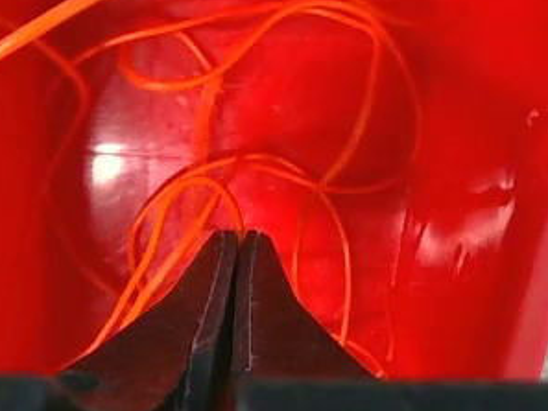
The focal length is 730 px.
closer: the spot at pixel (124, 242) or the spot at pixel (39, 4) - The spot at pixel (39, 4).
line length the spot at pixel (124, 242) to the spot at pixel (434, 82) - 9.3 centimetres.
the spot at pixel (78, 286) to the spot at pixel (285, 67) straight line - 8.4 centimetres.
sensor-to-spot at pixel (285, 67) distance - 18.1 centimetres.
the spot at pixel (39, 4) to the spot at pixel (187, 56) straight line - 3.8 centimetres.
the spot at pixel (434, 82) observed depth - 17.9 centimetres.
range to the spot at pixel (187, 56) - 18.0 centimetres.
